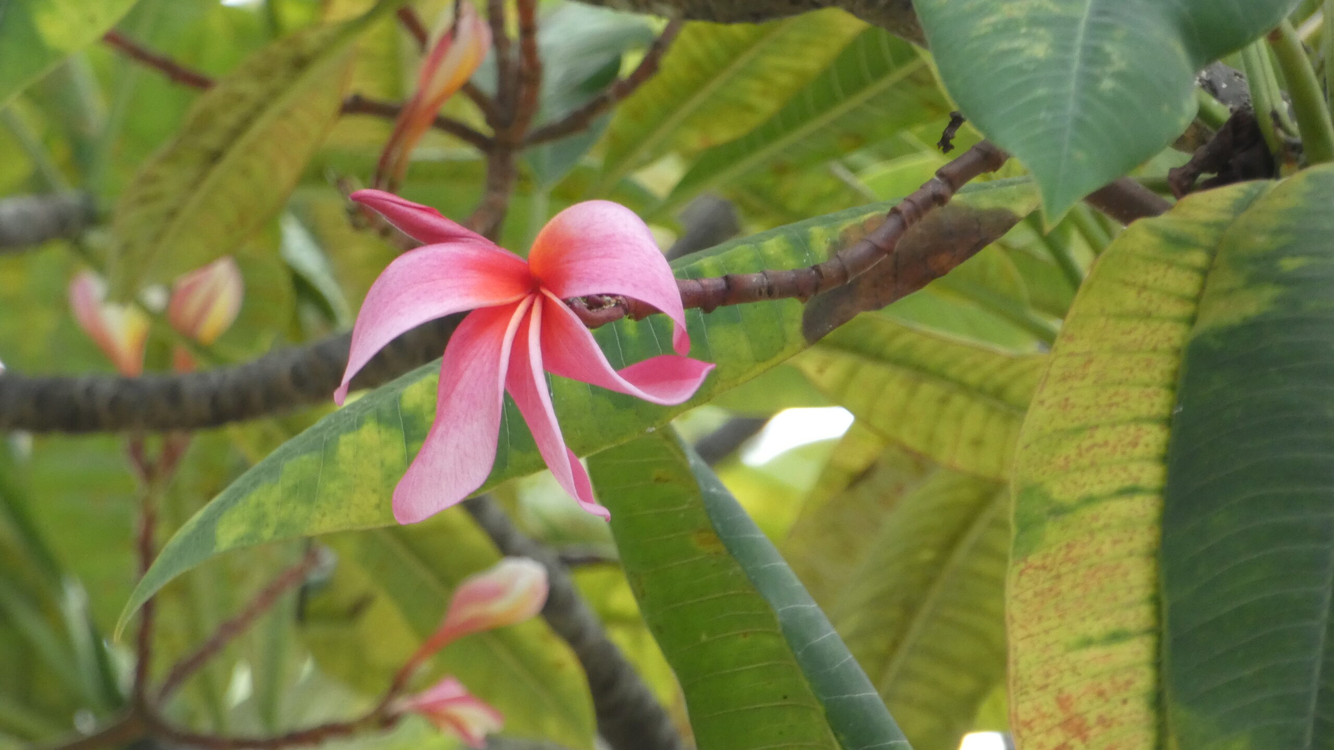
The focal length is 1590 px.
1. Width across the pink plumeria flower located at (515, 336), please. Reply in plain English.
76 millimetres, roughly.
2. I'd like the distance from the camera to the pink plumeria flower located at (515, 336). Reply in plain English.
Its depth is about 311 millimetres.
3. Whats the length of the plumeria petal located at (463, 415)
Reply in plain English.
I'd guess 44 millimetres.
